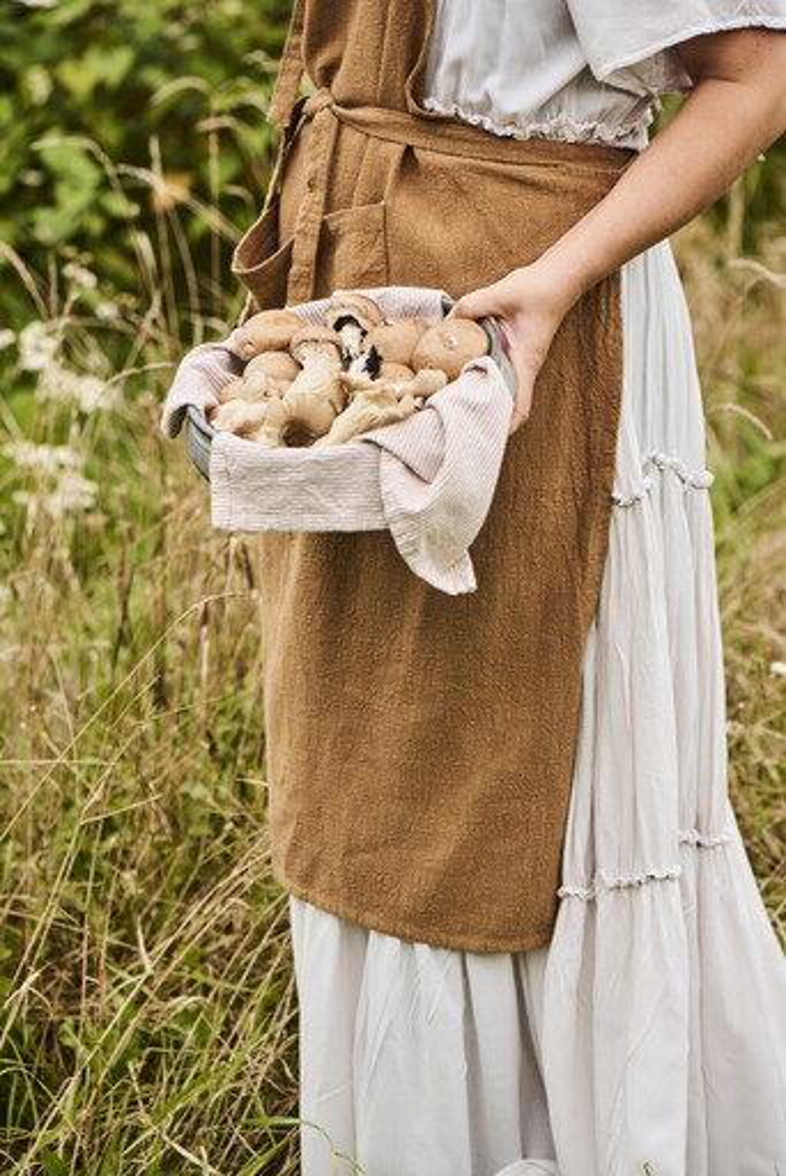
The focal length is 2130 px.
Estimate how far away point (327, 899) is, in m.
2.135
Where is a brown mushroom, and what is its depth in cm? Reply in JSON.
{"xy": [295, 421], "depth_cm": 177.4}
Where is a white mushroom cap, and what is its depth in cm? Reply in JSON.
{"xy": [451, 347], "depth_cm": 180.5}
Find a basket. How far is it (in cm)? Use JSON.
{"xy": [207, 435], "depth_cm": 177.6}
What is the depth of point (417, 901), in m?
2.087
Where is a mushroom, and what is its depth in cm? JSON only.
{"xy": [368, 414], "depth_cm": 174.1}
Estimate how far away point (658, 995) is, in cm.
208.4
